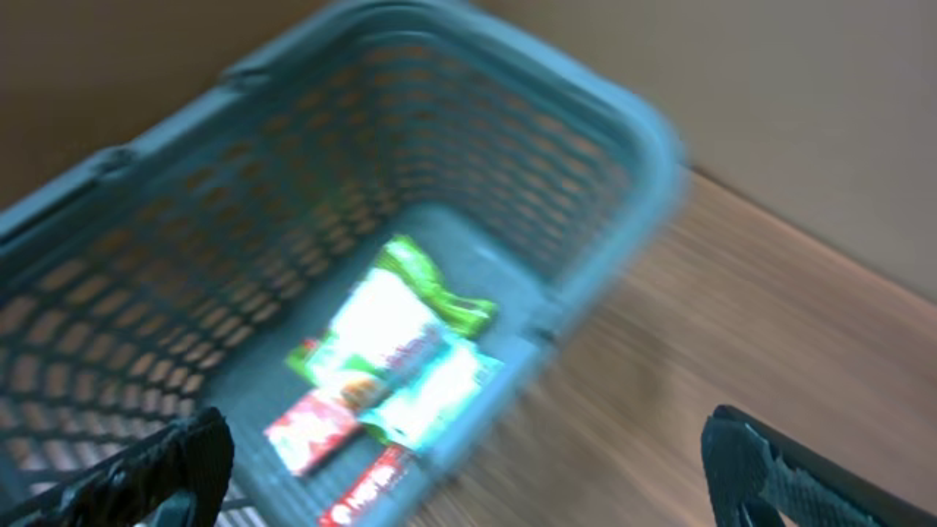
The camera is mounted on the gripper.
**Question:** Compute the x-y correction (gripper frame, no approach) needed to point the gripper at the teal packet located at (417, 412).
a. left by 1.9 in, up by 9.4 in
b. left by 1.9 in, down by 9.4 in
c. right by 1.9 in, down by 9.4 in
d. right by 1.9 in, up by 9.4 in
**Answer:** b. left by 1.9 in, down by 9.4 in

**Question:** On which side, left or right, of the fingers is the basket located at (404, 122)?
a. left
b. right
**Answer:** a. left

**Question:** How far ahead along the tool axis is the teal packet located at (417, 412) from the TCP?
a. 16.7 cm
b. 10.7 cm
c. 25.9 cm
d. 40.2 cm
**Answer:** c. 25.9 cm

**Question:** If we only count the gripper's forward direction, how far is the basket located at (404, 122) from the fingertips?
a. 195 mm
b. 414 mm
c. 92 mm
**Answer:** b. 414 mm

